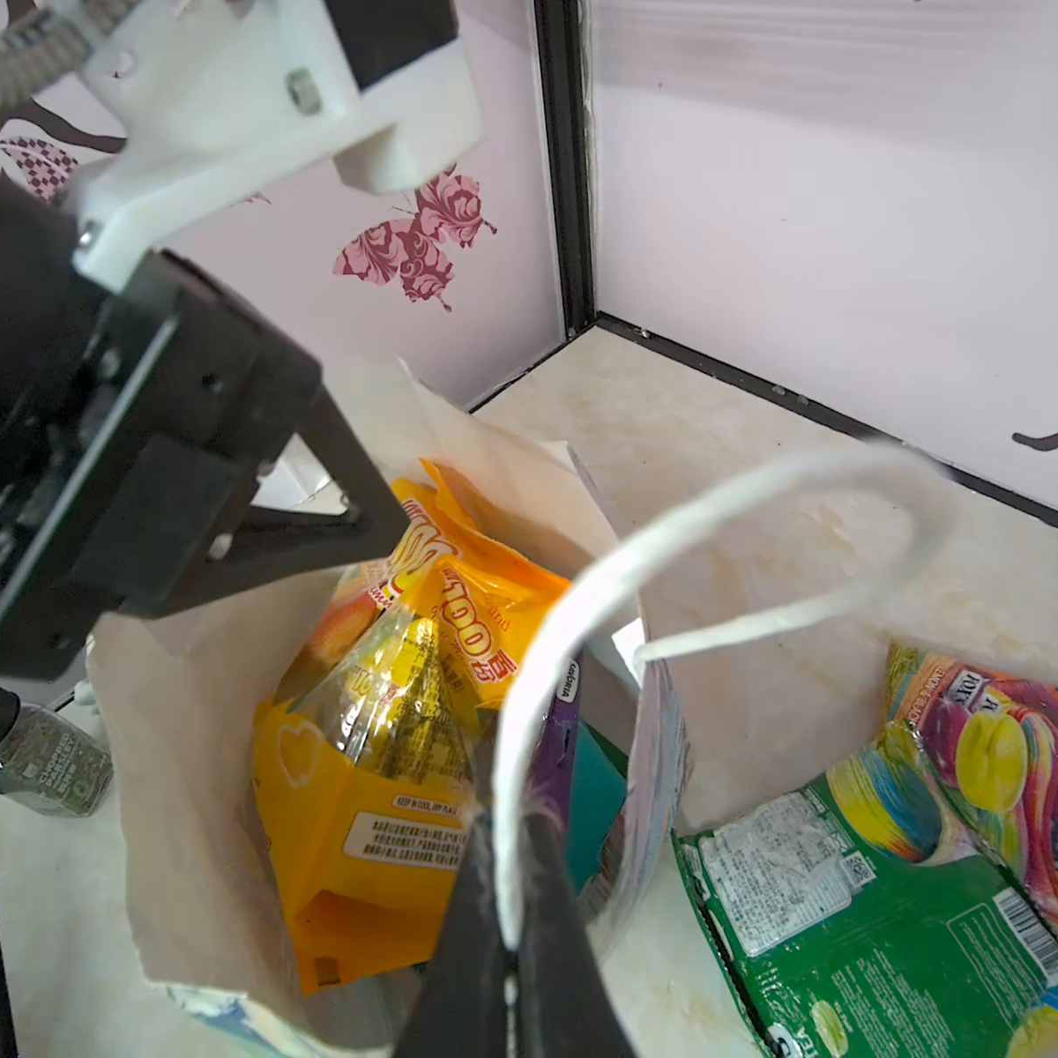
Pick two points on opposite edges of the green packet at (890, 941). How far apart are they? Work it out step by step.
True span ~ 13.8 cm
Opposite edges: (740, 1011), (1011, 885)
Apparent span = sqrt((1011 - 740)**2 + (1011 - 885)**2) = 299 px
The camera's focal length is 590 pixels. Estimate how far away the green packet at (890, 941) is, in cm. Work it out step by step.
Depth = focal length * true span / apparent span = 590 * 13.8 / 299 = 27.2 cm
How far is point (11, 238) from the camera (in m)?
0.096
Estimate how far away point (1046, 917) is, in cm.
28.6
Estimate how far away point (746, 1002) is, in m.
0.284
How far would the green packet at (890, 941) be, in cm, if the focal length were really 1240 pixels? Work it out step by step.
Depth = focal length * true span / apparent span = 1240 * 13.8 / 299 = 57.2 cm
